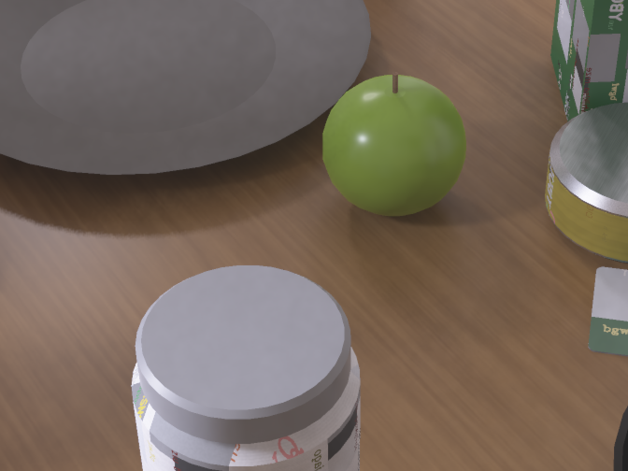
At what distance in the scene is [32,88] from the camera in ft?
2.621

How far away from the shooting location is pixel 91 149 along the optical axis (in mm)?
745

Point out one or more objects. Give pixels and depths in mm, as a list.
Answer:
- can (627, 182): 682 mm
- jar (247, 376): 458 mm

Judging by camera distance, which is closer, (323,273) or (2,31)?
(323,273)

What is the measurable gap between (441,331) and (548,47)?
227 mm

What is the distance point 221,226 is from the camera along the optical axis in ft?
2.358

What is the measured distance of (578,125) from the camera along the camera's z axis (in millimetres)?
715

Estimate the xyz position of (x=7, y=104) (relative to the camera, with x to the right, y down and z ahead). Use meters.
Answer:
(-0.159, -0.068, 0.780)

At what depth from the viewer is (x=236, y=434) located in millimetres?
452

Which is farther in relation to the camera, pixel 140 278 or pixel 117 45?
pixel 117 45

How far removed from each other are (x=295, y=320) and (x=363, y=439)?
0.155 metres

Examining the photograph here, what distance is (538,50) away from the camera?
822 mm

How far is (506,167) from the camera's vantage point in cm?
74.8

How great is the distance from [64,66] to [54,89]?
0.021m

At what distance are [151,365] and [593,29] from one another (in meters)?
0.331

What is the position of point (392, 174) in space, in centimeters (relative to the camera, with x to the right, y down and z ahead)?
(3.5, -2.8, 68.2)

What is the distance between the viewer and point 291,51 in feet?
2.672
